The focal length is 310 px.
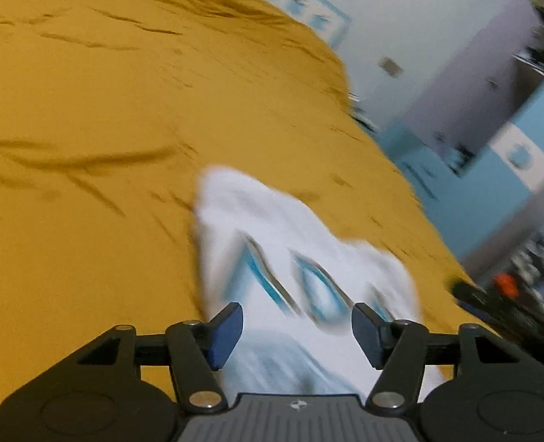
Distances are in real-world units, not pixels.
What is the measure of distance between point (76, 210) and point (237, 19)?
4.335 ft

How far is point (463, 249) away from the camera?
59.64 inches

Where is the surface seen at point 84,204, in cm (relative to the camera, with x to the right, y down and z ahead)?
(-15.6, -1.5, 22.7)

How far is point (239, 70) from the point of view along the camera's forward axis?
790 mm

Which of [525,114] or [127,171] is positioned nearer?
[127,171]

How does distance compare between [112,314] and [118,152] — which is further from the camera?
[118,152]

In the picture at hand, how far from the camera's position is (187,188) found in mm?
327

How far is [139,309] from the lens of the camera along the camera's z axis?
0.656 ft

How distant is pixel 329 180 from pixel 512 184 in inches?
55.65

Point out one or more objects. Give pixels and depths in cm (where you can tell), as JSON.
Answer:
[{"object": "small white garment", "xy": [292, 249]}, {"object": "mustard-yellow bed cover", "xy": [87, 102], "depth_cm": 32.0}]

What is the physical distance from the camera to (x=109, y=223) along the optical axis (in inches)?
9.21

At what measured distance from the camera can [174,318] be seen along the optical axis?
0.703ft

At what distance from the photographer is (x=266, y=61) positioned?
3.662ft

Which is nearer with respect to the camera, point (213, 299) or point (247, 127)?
point (213, 299)

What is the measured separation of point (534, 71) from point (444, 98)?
27.23 inches

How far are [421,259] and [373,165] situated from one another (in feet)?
1.260

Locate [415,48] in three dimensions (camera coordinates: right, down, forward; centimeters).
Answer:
(96.5, -120.9, 176.0)

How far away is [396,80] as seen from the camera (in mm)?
1954
